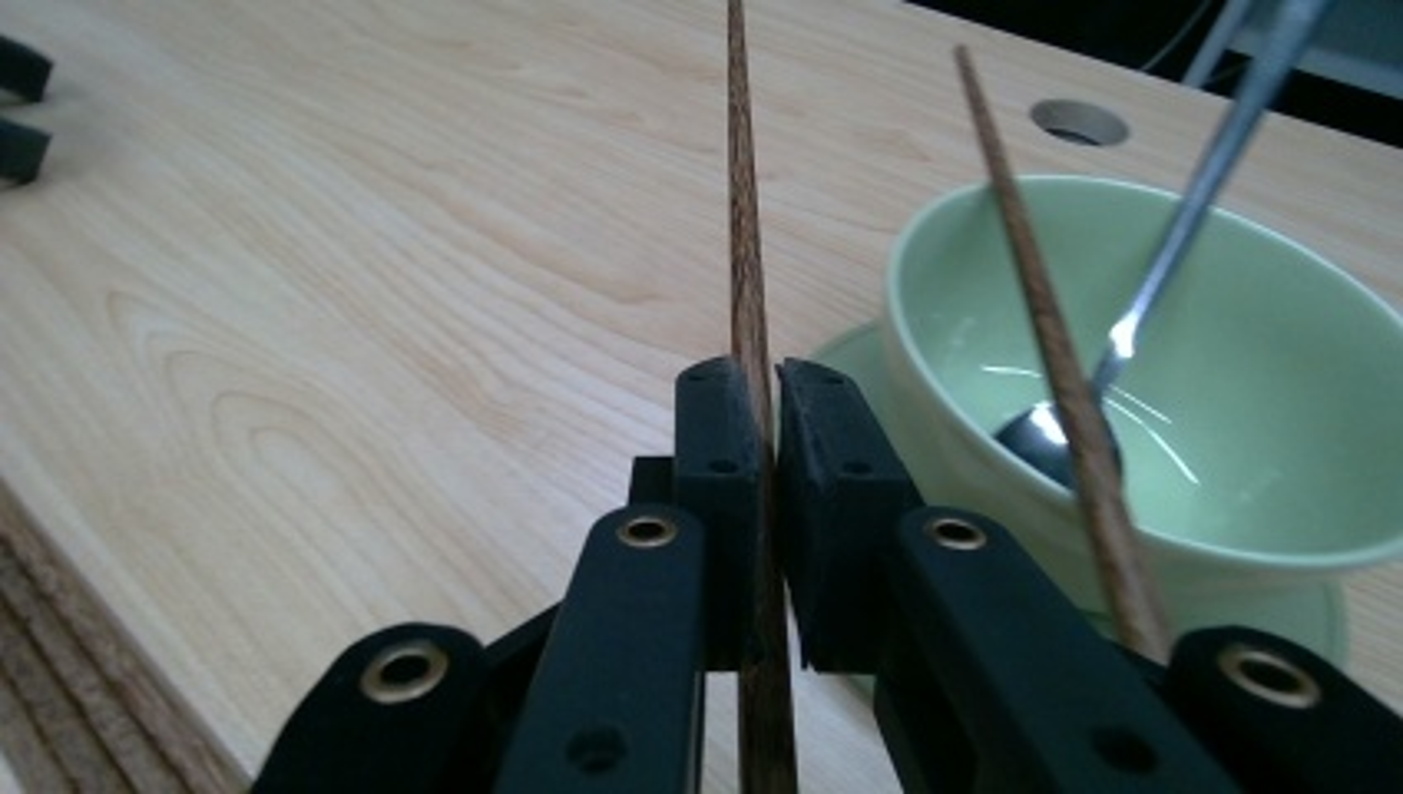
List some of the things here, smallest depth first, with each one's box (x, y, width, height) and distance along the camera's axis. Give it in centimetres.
light green saucer: [814, 324, 533, 344], 18.7 cm
silver metal spoon: [996, 0, 338, 486], 19.0 cm
light green bowl: [883, 175, 520, 427], 19.2 cm

